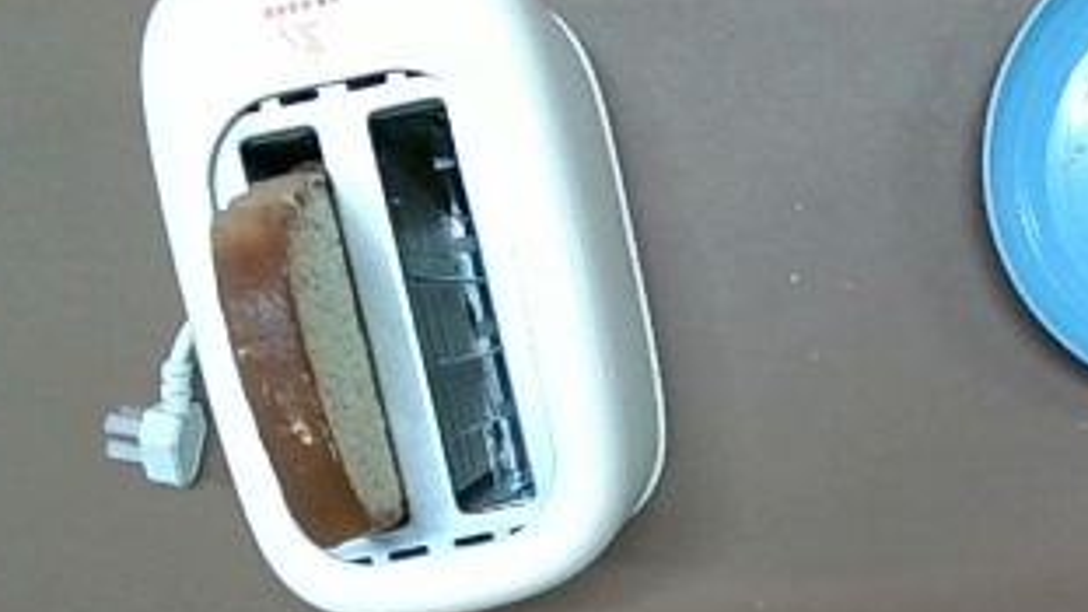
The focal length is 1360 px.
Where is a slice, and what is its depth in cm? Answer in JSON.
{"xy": [281, 253], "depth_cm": 36.4}
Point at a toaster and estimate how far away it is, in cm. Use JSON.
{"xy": [372, 54], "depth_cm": 41.3}
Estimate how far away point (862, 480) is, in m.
0.596
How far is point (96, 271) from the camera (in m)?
0.585
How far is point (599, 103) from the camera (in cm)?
56.6
